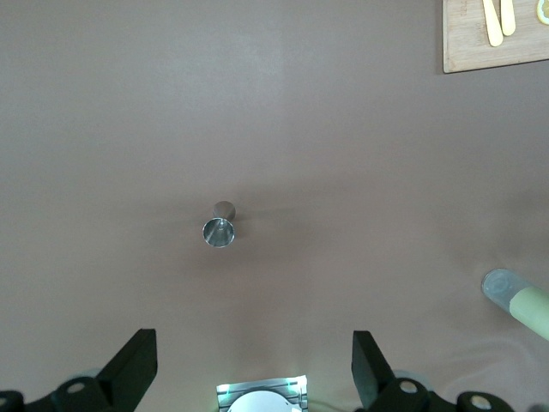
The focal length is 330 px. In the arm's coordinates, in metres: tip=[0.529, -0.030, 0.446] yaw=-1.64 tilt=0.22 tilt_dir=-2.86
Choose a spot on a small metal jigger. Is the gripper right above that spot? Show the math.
Small metal jigger: pixel (220, 225)
Where the gripper would land: (251, 170)
Gap right in the picture ≈ -0.051 m
Gap up in the picture ≈ -0.063 m
Picture right, in the arm's axes = (cos(yaw), sin(yaw)) = (cos(-1.64), sin(-1.64)) = (-0.069, -0.998)
Picture up, in the arm's axes = (-sin(yaw), cos(yaw)) = (0.998, -0.069)
Move = gap right × picture right + gap up × picture up = -0.051 × (-0.069, -0.998) + (-0.063) × (0.998, -0.069) = (-0.059, 0.055) m
Goal = tip + move = (0.529, -0.030) + (-0.059, 0.055) = (0.470, 0.025) m
Length of the move = √((-0.059)² + 0.055²) = 0.081 m
Lined up (within 0.02 m)? 0.081 ≥ 0.02, so no
